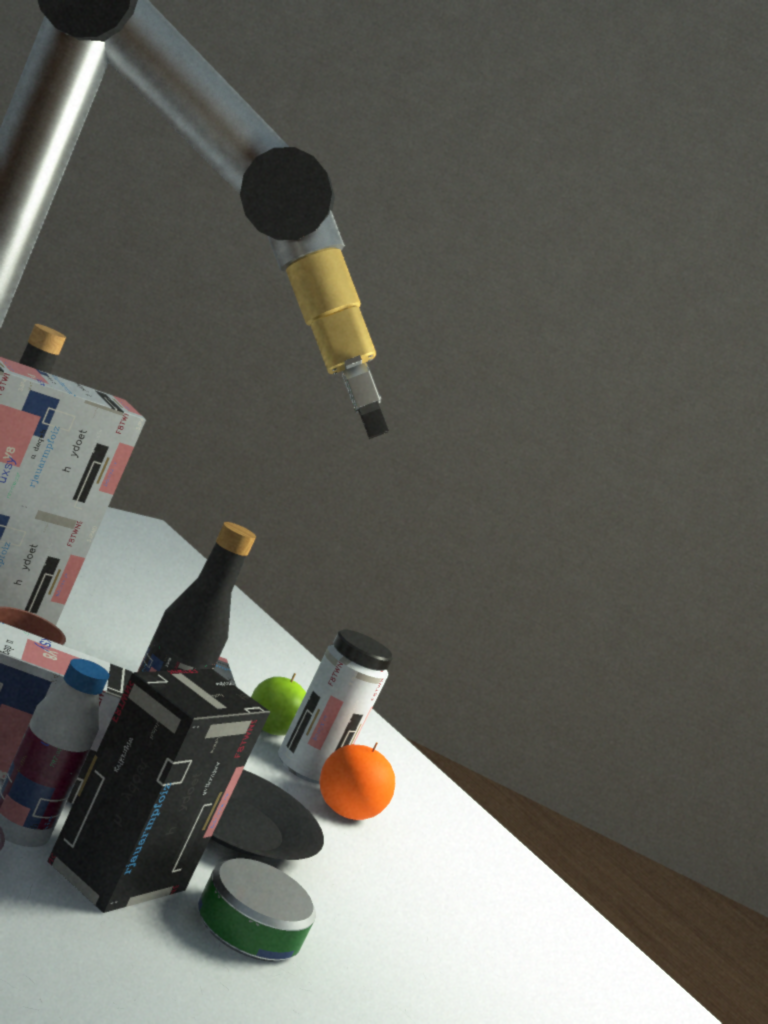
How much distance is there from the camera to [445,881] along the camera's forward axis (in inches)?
48.23

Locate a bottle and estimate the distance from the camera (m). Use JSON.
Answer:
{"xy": [51, 755], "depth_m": 0.940}

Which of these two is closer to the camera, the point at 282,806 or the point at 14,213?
the point at 282,806

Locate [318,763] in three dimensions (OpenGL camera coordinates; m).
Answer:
(-0.065, -0.248, -1.291)

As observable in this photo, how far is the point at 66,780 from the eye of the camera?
952 mm

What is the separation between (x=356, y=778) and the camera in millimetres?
1229

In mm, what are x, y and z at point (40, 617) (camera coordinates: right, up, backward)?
(-300, -92, -1144)

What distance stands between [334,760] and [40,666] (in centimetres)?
34.3

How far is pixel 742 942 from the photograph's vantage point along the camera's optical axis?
3.29 m

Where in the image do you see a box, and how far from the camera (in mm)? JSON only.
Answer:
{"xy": [157, 786], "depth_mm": 903}

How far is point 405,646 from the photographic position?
356.6 cm

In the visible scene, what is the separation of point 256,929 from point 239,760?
12.0 cm

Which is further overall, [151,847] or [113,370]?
[113,370]

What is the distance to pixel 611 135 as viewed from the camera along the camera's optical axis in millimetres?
3329

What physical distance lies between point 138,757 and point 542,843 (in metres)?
2.55

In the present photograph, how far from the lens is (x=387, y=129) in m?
3.39

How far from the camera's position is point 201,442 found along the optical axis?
140.11 inches

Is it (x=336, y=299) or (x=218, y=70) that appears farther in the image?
(x=218, y=70)

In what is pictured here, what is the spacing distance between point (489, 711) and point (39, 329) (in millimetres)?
2543
